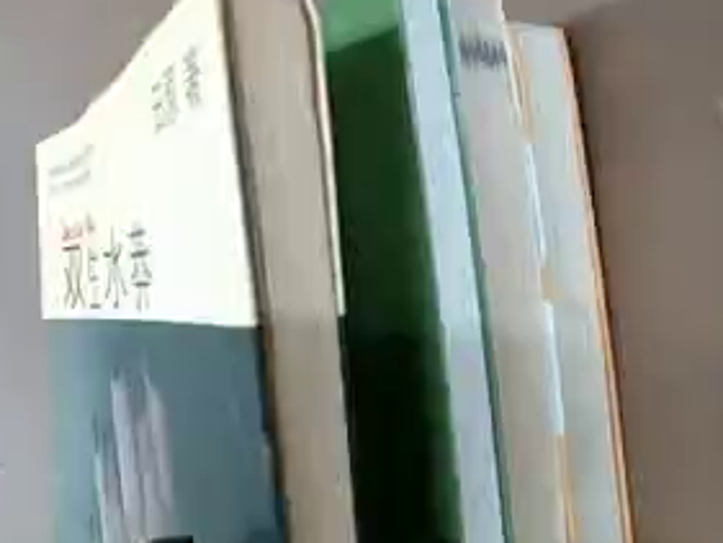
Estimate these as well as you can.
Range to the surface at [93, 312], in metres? 0.233 metres.
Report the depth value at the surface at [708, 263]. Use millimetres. 173 millimetres.
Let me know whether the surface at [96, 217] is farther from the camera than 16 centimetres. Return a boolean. True
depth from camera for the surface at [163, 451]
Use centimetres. 18.6 centimetres.
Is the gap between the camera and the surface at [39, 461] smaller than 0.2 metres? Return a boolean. False
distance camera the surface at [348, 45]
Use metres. 0.174 metres.
